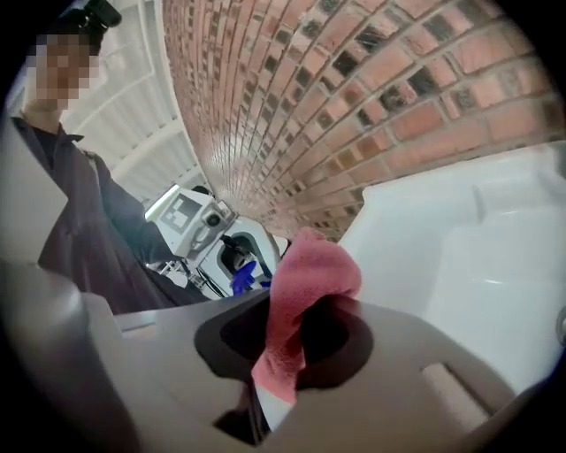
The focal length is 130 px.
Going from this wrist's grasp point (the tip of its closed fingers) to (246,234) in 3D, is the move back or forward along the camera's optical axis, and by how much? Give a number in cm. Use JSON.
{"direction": "forward", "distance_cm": 6.4}

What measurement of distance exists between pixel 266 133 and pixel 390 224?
0.547 metres

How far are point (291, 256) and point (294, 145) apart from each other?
0.476 meters

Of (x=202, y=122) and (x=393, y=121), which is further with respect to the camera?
(x=202, y=122)

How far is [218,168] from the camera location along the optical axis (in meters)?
1.510

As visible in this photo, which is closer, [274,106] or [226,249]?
[226,249]

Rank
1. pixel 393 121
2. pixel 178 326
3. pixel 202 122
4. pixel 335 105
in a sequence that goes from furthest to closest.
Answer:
pixel 202 122 → pixel 335 105 → pixel 393 121 → pixel 178 326

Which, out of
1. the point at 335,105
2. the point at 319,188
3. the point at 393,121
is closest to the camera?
the point at 393,121

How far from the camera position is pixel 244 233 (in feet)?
0.561

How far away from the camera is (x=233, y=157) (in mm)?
931

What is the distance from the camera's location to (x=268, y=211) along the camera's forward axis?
1.239m

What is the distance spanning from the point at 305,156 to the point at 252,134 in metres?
0.318

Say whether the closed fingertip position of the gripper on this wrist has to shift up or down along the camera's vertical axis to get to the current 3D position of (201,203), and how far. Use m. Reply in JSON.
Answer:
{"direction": "up", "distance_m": 0.078}

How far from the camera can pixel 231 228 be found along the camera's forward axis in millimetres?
177

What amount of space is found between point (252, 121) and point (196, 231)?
1.846 feet

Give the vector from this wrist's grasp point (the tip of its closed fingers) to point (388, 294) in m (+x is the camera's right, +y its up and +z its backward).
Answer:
(0.164, -0.056, -0.051)

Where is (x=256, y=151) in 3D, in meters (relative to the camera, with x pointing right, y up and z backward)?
(-0.150, 0.378, -0.654)

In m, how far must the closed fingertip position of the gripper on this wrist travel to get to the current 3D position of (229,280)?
0.075

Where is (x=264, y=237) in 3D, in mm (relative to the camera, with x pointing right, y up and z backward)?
(-26, -19, -166)

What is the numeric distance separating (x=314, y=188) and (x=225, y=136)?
0.728 m

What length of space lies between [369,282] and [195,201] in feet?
0.992

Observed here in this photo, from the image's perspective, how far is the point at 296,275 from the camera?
0.078 m

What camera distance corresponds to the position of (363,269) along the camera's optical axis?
226 mm

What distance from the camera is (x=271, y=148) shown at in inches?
21.56

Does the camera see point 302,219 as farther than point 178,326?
Yes

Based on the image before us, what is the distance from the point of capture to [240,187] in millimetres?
1380

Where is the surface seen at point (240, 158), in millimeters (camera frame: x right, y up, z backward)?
(-307, 444, -852)
